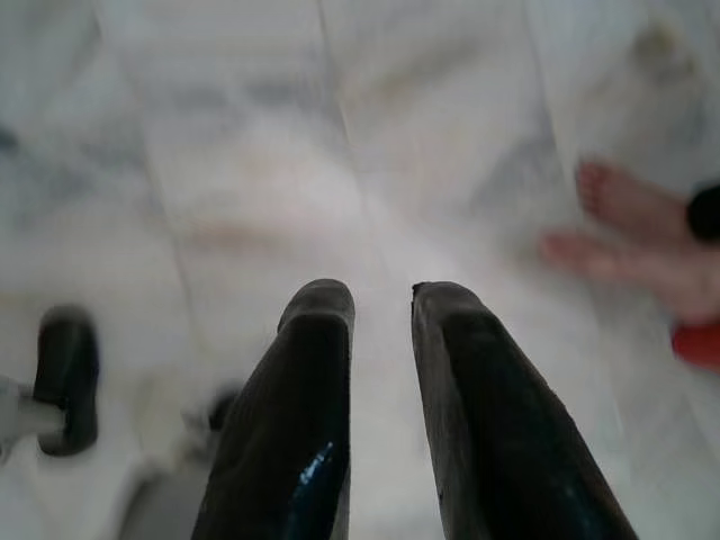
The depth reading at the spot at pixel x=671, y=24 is 81.3 centimeters.
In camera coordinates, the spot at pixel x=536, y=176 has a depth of 71.1 centimeters.
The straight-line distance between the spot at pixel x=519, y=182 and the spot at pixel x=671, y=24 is 45.1 centimeters.
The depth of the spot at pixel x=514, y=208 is 70.1 centimeters.
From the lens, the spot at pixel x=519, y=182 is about 70.3 centimeters away.
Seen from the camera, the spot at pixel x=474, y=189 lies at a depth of 68.8 centimeters.
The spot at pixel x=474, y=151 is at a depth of 68.9 centimeters.
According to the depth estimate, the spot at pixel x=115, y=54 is 64.3 centimeters from the camera.
